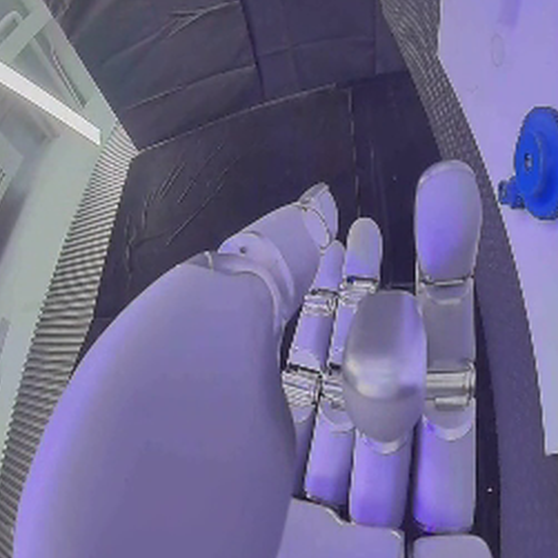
Could you tell me how far apart the surface at 274,72 and the surface at 143,158 really are in m?
Answer:
0.69 meters
Which has the larger distance to the camera, the surface at 372,167 or the surface at 274,72?
Answer:
The surface at 274,72
Which is more close to camera, the surface at 143,158 or the surface at 110,294?
Answer:
The surface at 110,294
What distance separates the surface at 187,132 from the camera in m?
Answer:
1.28 meters
Tell me the distance between the surface at 187,132 and the surface at 72,83. Report lengths in m.
Answer:
1.69 meters
Please report the distance between the lens and the surface at 18,61. Report lengths in m.
Answer:
1.48 meters
I'm wondering how far the surface at 110,294 is from the surface at 372,167. Report lengths in m.
Answer:
0.97 meters
